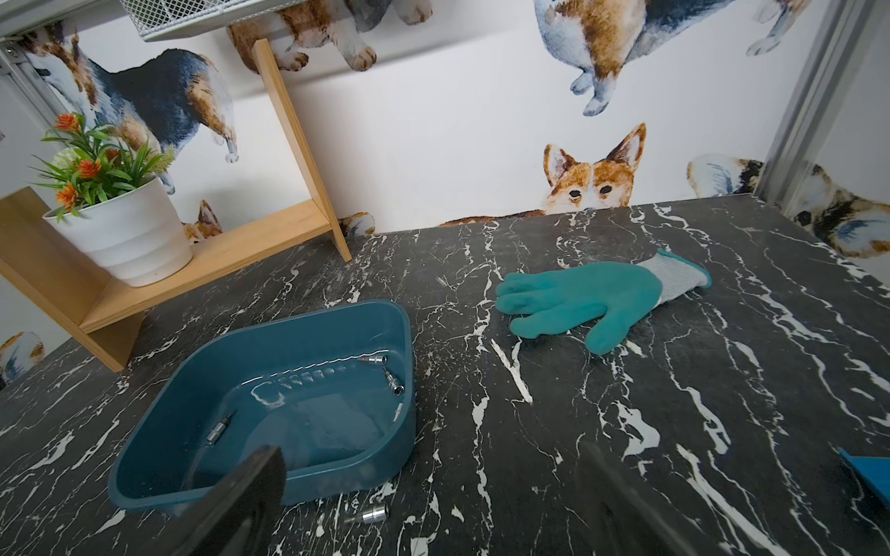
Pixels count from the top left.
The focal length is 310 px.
L/R of the glove w.r.t. gripper = right
end effector advance needed to reach the teal storage box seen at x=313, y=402 = 7.1 inches
the glove axial distance ahead of gripper = 9.3 inches
the teal storage box left or right of hand = left
